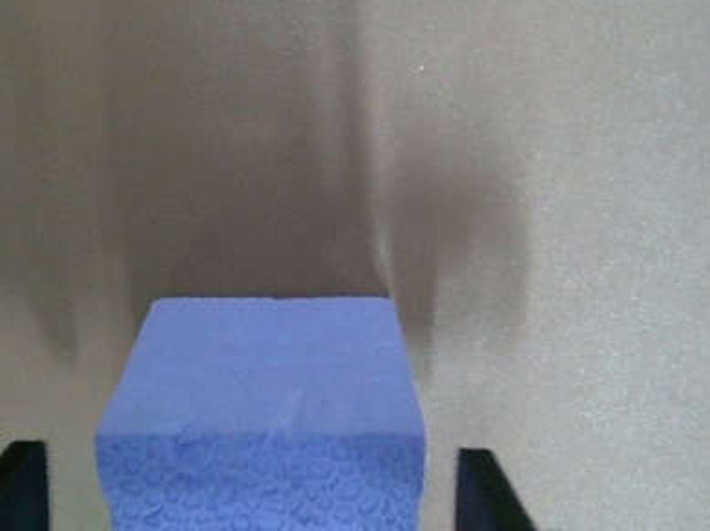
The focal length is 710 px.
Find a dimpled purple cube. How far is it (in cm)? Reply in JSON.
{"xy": [261, 502], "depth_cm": 12.0}
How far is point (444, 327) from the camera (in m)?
0.174
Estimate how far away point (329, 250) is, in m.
0.175
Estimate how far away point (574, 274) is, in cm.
16.6
